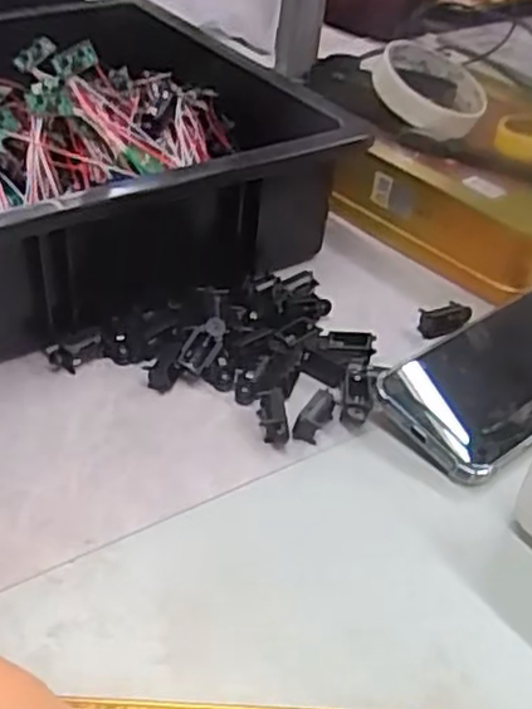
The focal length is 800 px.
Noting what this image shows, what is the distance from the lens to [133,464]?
16.15 inches

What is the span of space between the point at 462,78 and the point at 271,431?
368 mm

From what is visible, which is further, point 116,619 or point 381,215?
point 381,215

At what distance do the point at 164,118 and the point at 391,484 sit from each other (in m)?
0.320

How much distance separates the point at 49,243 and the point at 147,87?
22.3cm

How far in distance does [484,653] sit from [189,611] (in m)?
0.130

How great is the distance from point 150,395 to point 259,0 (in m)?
0.590

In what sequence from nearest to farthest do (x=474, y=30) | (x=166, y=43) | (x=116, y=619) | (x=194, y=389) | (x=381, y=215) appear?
(x=116, y=619)
(x=194, y=389)
(x=381, y=215)
(x=166, y=43)
(x=474, y=30)

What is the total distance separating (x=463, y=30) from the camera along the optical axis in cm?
100.2

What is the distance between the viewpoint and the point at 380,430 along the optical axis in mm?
440

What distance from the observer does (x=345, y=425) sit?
44.5cm

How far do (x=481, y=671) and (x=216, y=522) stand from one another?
139 mm

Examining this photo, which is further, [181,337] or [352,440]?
[181,337]

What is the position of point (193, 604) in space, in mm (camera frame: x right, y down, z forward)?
(-32, 110, 341)

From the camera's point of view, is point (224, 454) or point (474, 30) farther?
point (474, 30)

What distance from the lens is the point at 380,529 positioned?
0.376 metres

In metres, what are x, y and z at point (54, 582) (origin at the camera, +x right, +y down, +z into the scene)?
(-0.095, 0.102, 0.345)

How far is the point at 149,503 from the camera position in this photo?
38.9 centimetres

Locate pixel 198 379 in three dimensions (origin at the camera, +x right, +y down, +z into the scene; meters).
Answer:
(-0.039, 0.015, 0.463)

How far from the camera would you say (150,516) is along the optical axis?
15.05 inches

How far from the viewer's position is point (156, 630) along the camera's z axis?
328 millimetres

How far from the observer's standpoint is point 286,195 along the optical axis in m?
0.622

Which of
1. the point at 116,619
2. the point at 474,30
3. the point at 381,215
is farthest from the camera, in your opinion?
the point at 474,30
